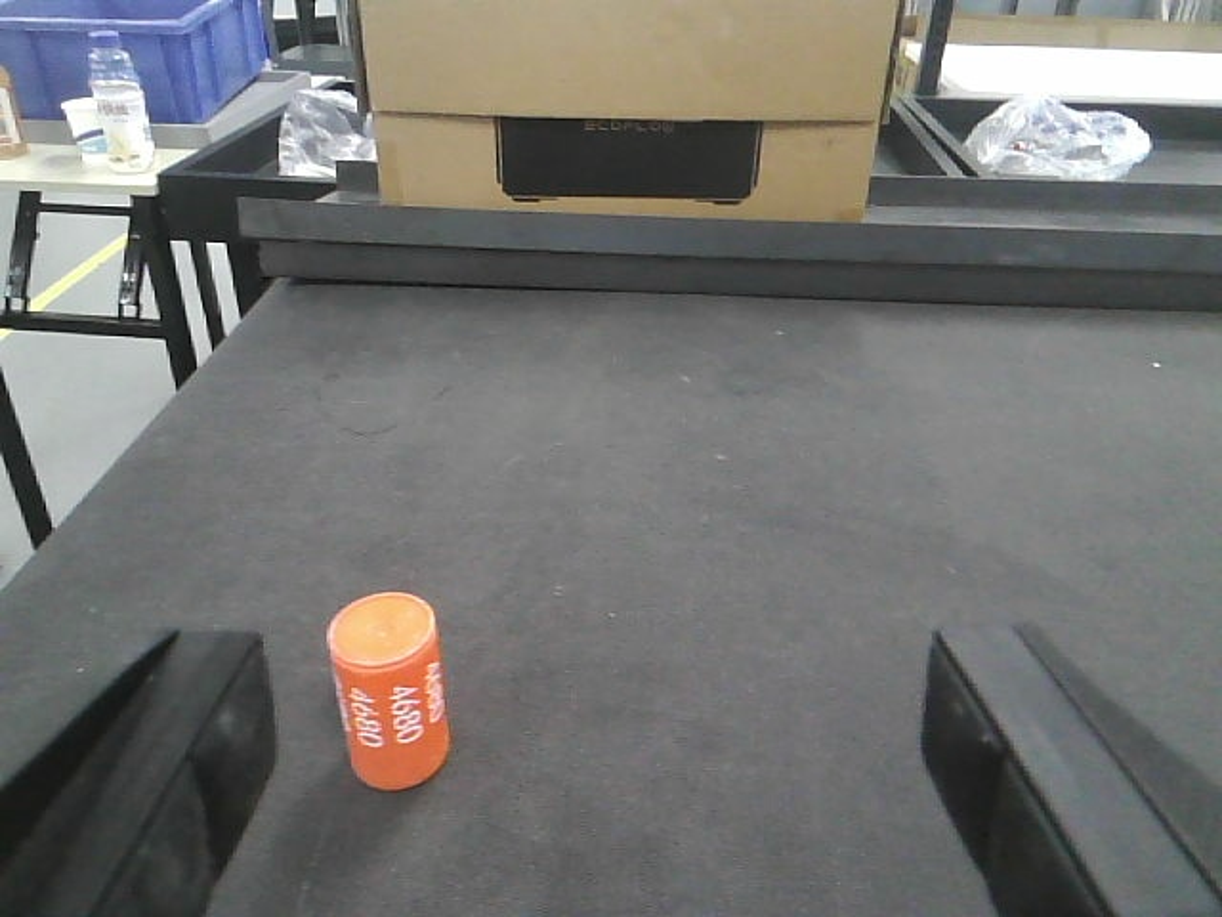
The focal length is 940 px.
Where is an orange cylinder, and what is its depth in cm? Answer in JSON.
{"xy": [384, 640], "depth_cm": 40.1}
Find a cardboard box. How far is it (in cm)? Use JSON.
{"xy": [575, 106], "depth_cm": 83.9}
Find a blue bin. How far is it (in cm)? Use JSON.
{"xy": [197, 52], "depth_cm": 141.7}
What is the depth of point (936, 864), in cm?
40.6
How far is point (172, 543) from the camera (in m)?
0.582
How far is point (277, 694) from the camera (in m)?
0.477
